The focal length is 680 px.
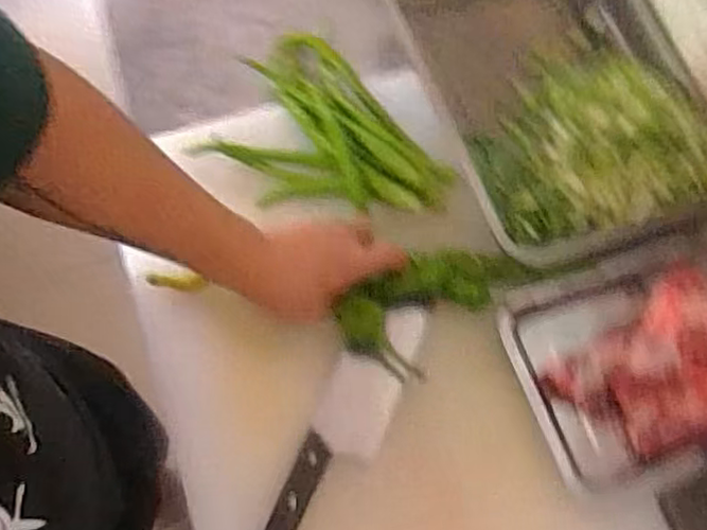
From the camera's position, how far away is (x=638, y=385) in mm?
570

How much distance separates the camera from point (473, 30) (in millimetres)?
801

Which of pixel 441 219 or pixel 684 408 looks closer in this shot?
pixel 684 408

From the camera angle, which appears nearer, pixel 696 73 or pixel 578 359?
pixel 578 359

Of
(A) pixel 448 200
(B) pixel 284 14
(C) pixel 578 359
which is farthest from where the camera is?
(B) pixel 284 14

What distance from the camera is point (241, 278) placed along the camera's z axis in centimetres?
54.0

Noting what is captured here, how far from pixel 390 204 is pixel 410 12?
264 millimetres

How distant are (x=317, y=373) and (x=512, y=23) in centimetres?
46.5

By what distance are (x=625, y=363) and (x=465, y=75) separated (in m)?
0.397

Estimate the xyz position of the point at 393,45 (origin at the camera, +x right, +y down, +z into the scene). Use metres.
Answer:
(0.051, -0.250, 0.804)

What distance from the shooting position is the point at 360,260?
2.020 ft

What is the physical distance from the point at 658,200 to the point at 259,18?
0.497m

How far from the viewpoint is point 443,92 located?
0.796 meters

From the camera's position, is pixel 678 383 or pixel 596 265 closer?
pixel 678 383

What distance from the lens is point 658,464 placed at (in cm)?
57.9

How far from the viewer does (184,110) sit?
781mm

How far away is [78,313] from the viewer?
0.995 metres

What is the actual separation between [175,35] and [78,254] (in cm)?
32.7

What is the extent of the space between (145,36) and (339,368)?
45.0 cm

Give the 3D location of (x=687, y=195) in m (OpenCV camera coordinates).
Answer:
(0.339, -0.072, 0.653)

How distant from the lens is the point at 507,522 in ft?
1.925

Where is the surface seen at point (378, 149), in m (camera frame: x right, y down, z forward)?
(0.029, -0.114, 0.699)

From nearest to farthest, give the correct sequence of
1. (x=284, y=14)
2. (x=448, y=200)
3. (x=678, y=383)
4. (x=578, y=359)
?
(x=678, y=383), (x=578, y=359), (x=448, y=200), (x=284, y=14)
